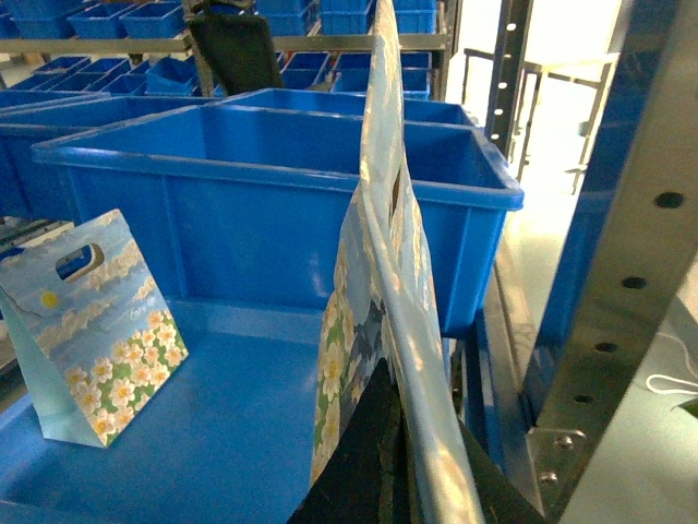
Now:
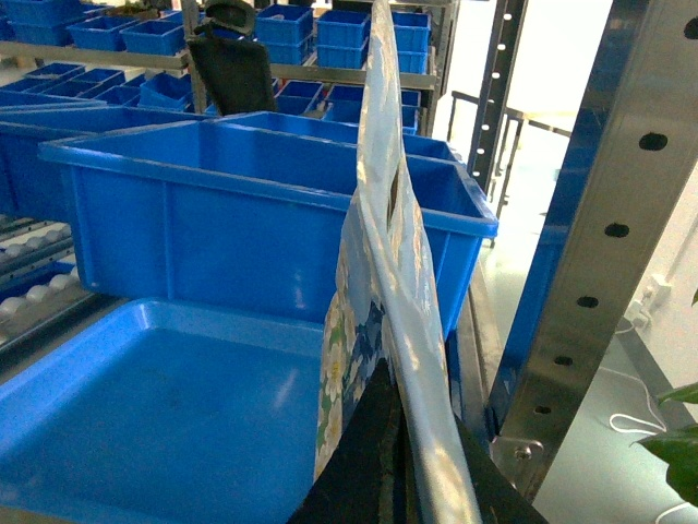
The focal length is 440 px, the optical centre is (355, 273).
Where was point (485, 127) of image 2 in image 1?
[503, 85]
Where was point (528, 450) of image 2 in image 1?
[569, 440]
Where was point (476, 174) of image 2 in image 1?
[494, 137]
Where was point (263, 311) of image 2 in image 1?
[278, 303]
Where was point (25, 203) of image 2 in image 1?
[38, 205]
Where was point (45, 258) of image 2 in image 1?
hidden
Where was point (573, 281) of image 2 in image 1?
[616, 259]
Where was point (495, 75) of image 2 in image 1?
[511, 27]
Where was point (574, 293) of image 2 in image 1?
[618, 273]
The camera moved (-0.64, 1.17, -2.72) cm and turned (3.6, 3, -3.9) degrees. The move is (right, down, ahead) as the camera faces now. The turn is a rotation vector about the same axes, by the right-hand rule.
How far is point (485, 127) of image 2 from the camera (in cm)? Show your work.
In image 1: (503, 85)
Lens distortion: small
With the camera's turn undone = (503, 85) rotated by (-3.6, -3, 3.9) degrees = (486, 129)
Shift in y = 129 - 127 = 2 px, too small to triangulate
Depth ≈ 82.6 cm
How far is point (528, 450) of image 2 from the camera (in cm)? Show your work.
In image 1: (569, 440)
Lens distortion: small
With the camera's turn undone = (569, 440) rotated by (-3.6, -3, 3.9) degrees = (534, 482)
Shift in y = 482 - 450 = 32 px
Pixels from centre = 482 - 273 = 209 px
Depth = (focal length · move down - pixels from centre · move ahead) / shift = (440 · 1.17 - 209 · (-2.72)) / 32 = (514.8 - (-568.48)) / 32 = 1083.28 / 32 = 33.9 cm
